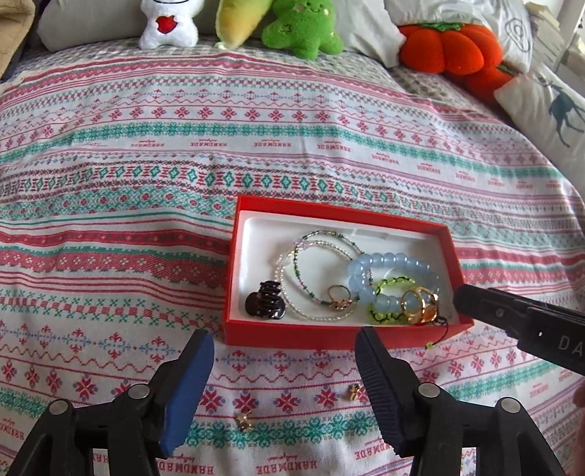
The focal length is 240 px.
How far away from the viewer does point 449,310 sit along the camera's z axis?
0.199 meters

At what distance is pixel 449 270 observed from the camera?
214 millimetres

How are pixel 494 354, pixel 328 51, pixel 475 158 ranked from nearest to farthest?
1. pixel 494 354
2. pixel 475 158
3. pixel 328 51

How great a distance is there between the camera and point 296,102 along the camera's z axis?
34.2 cm

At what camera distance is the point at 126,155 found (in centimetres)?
25.5

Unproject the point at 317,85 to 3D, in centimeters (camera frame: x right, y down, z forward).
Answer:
(3.5, -21.2, 35.7)

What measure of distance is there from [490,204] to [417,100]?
20.9cm

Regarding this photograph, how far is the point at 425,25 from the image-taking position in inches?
22.91

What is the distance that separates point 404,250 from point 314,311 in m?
0.094

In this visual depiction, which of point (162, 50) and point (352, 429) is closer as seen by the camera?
point (352, 429)

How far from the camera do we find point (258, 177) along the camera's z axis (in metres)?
0.267

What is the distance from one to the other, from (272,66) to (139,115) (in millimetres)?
200

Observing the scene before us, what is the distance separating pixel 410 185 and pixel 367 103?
0.457 feet

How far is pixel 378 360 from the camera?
3.53 inches

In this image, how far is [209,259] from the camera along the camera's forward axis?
218 mm

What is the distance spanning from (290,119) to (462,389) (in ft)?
1.123

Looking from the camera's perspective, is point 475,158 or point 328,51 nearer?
point 475,158

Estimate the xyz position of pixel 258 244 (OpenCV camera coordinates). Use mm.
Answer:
(-23, 5, 201)

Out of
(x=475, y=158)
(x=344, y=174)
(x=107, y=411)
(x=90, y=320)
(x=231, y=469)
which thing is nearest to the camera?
(x=107, y=411)

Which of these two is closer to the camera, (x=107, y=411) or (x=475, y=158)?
(x=107, y=411)

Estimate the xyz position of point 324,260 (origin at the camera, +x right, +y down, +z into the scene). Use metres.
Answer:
(0.023, 0.016, 0.207)

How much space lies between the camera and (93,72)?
0.299m

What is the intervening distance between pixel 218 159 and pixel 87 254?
153mm
